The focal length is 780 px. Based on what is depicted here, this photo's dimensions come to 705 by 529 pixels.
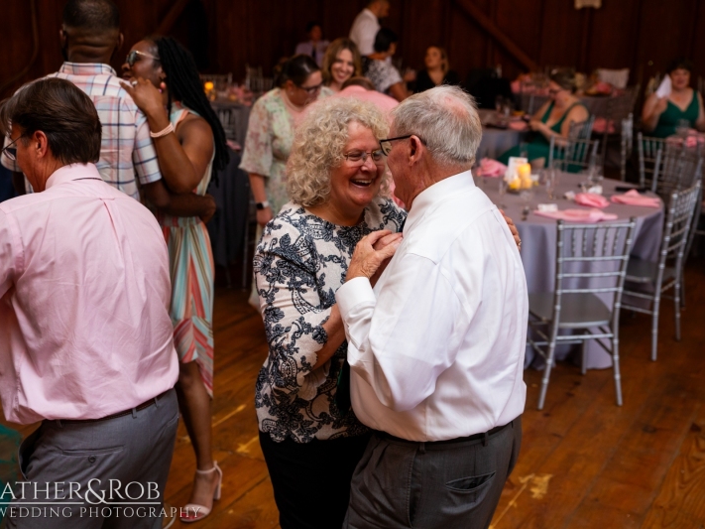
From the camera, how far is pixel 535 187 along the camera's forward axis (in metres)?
5.11

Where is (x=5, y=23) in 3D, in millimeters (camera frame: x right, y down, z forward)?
(-3775, -2621, 8409)

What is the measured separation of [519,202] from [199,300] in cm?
247

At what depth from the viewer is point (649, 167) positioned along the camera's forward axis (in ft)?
27.5

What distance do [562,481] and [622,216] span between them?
68.4 inches

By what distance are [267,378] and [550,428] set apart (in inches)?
88.3

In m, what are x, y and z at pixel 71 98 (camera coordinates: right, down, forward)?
(-0.64, -0.38, 1.76)

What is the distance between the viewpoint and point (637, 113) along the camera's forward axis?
36.4ft

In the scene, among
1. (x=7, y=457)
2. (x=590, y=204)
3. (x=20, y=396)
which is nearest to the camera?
(x=20, y=396)

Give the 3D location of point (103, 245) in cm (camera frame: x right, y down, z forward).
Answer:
(-55, -4, 170)

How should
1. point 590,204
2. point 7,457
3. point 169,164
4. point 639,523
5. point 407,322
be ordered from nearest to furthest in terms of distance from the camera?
point 407,322
point 7,457
point 169,164
point 639,523
point 590,204

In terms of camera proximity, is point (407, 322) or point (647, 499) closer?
point (407, 322)

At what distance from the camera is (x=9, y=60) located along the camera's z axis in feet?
27.9

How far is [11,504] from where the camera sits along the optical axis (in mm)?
1707

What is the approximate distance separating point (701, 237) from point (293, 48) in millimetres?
7956

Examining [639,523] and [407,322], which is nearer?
[407,322]

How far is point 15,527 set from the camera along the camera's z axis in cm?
168

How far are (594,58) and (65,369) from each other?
37.4 ft

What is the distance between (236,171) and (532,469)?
3.11 metres

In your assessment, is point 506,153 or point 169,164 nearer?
point 169,164

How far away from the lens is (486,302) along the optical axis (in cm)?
156

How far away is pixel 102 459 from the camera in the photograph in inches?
68.4

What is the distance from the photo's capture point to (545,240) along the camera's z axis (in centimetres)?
424
